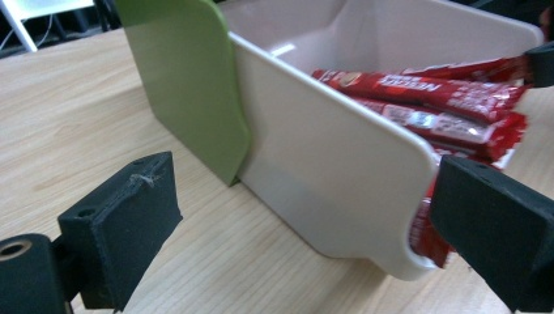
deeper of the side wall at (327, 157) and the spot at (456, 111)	spot at (456, 111)
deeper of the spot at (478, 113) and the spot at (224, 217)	spot at (224, 217)
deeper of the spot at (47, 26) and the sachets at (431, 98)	spot at (47, 26)
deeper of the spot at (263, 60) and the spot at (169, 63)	spot at (169, 63)
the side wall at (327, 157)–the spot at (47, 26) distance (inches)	83.8
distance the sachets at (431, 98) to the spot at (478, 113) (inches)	1.0
